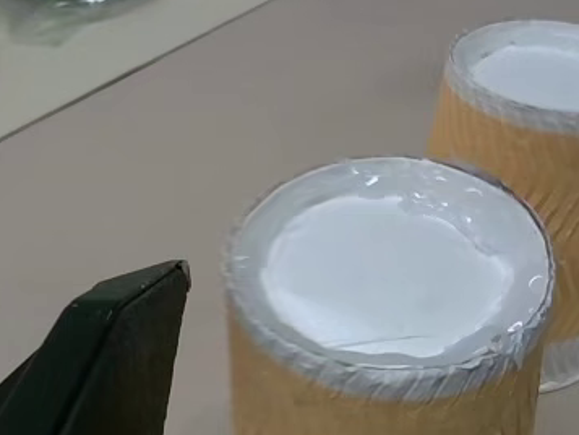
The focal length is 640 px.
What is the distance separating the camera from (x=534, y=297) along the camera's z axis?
95 mm

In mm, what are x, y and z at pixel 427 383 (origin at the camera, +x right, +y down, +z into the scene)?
(20, 24, 88)

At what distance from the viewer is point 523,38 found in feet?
0.55

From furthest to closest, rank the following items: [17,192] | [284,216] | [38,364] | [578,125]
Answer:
[17,192] → [578,125] → [284,216] → [38,364]

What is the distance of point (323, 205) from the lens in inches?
4.62

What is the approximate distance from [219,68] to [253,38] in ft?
0.13

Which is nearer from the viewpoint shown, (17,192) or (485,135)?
(485,135)

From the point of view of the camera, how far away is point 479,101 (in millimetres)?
144

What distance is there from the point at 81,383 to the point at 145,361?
0.059ft

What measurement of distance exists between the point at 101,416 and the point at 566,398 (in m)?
0.14

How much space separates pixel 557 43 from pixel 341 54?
0.602 ft

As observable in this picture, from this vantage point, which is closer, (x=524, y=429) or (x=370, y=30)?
(x=524, y=429)

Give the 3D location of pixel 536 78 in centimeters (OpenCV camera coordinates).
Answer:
(6.0, -3.4, 15.2)

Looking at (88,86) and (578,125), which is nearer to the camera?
(578,125)

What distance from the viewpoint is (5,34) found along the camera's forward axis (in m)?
0.38

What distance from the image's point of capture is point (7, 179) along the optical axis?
26.3 cm

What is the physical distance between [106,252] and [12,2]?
0.23 metres

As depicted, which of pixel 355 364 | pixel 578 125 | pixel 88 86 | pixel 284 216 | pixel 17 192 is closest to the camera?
pixel 355 364

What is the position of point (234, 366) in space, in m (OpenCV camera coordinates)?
(-0.009, 0.025, 0.109)

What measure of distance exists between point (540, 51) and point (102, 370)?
140 mm

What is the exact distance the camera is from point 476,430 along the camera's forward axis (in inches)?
3.73

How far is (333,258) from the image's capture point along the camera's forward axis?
0.350ft

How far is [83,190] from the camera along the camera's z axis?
0.25 metres
